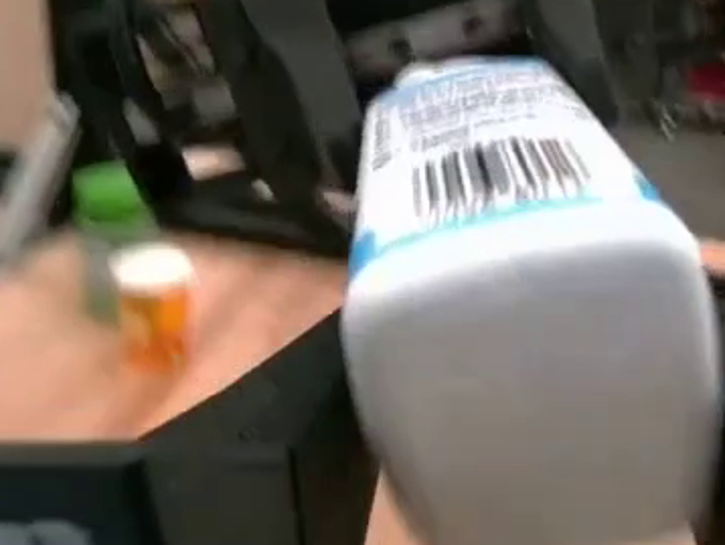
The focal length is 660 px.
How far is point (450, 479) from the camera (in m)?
0.07
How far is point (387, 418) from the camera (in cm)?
6.7
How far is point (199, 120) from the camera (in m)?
0.19
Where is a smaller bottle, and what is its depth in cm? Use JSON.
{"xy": [114, 215], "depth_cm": 42.5}
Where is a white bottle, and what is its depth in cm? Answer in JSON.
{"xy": [533, 335], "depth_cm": 6.4}
